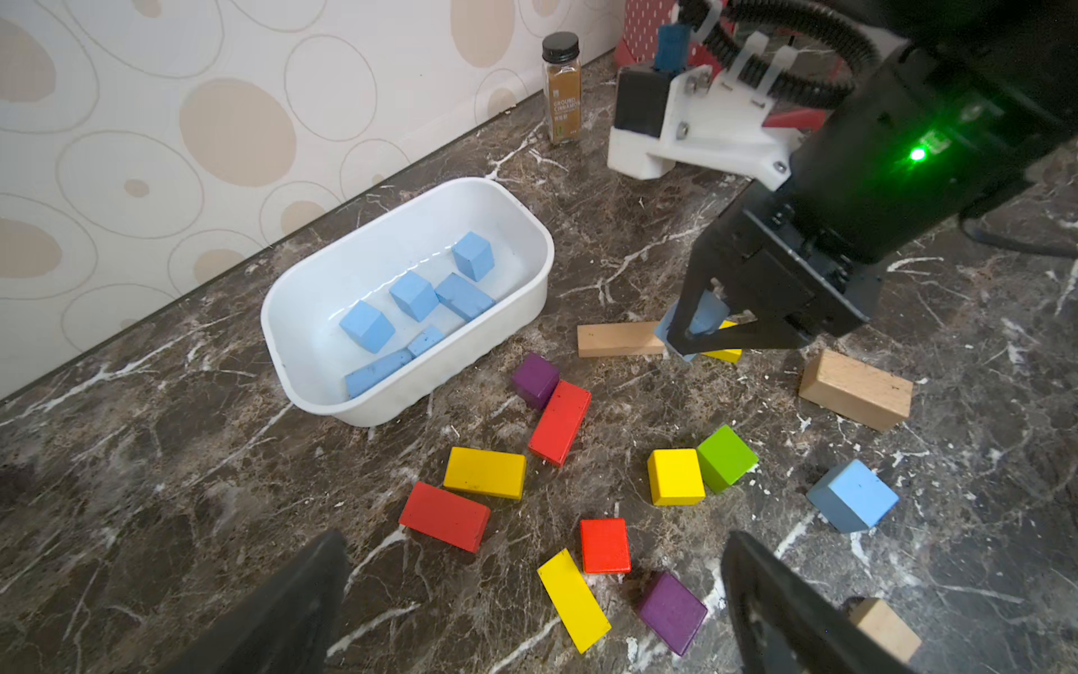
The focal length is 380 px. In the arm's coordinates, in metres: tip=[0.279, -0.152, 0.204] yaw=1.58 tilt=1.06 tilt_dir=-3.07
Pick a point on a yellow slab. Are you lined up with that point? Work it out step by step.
Yellow slab: pixel (574, 601)
Spot straight below the gripper: (566, 581)
Offset right in the picture ≈ 0.005 m
Offset up in the picture ≈ -0.010 m
Picture right, in the arm's axes = (cos(yaw), sin(yaw)) = (cos(1.58), sin(1.58)) = (-0.009, 1.000)
Picture up, in the arm's axes = (-sin(yaw), cos(yaw)) = (-1.000, -0.009)
Move = offset right × picture right + offset up × picture up = 0.005 × (-0.009, 1.000) + (-0.010) × (-1.000, -0.009) = (0.010, 0.005) m
New position = tip + move = (0.279, -0.152) + (0.010, 0.005) = (0.289, -0.147) m
Distance to move = √(0.010² + 0.005²) = 0.011 m
Lined up (within 0.02 m)? 0.011 < 0.02, so yes
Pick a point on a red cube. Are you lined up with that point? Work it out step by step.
Red cube: pixel (606, 545)
Spot straight below the gripper: (566, 581)
Offset right in the picture ≈ 0.027 m
Offset up in the picture ≈ 0.018 m
Picture right, in the arm's axes = (cos(yaw), sin(yaw)) = (cos(1.58), sin(1.58)) = (-0.009, 1.000)
Picture up, in the arm's axes = (-sin(yaw), cos(yaw)) = (-1.000, -0.009)
Move = offset right × picture right + offset up × picture up = 0.027 × (-0.009, 1.000) + 0.018 × (-1.000, -0.009) = (-0.018, 0.027) m
New position = tip + move = (0.279, -0.152) + (-0.018, 0.027) = (0.261, -0.125) m
Distance to move = √((-0.018)² + 0.027²) = 0.032 m
Lined up (within 0.02 m)? 0.032 ≥ 0.02, so no
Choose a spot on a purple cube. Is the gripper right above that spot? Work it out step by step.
Purple cube: pixel (535, 379)
Spot straight below the gripper: (566, 581)
Offset right in the picture ≈ -0.018 m
Offset up in the picture ≈ 0.132 m
Picture right, in the arm's axes = (cos(yaw), sin(yaw)) = (cos(1.58), sin(1.58)) = (-0.009, 1.000)
Picture up, in the arm's axes = (-sin(yaw), cos(yaw)) = (-1.000, -0.009)
Move = offset right × picture right + offset up × picture up = -0.018 × (-0.009, 1.000) + 0.132 × (-1.000, -0.009) = (-0.132, -0.019) m
New position = tip + move = (0.279, -0.152) + (-0.132, -0.019) = (0.147, -0.171) m
Distance to move = √((-0.132)² + (-0.019)²) = 0.133 m
Lined up (within 0.02 m)? 0.133 ≥ 0.02, so no
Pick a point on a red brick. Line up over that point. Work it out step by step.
Red brick: pixel (560, 423)
Spot straight below the gripper: (566, 581)
Offset right in the picture ≈ 0.000 m
Offset up in the picture ≈ 0.101 m
Picture right, in the arm's axes = (cos(yaw), sin(yaw)) = (cos(1.58), sin(1.58)) = (-0.009, 1.000)
Picture up, in the arm's axes = (-sin(yaw), cos(yaw)) = (-1.000, -0.009)
Move = offset right × picture right + offset up × picture up = 0.000 × (-0.009, 1.000) + 0.101 × (-1.000, -0.009) = (-0.101, -0.001) m
New position = tip + move = (0.279, -0.152) + (-0.101, -0.001) = (0.178, -0.153) m
Distance to move = √((-0.101)² + (-0.001)²) = 0.101 m
Lined up before the move (within 0.02 m)? 0.101 ≥ 0.02, so no
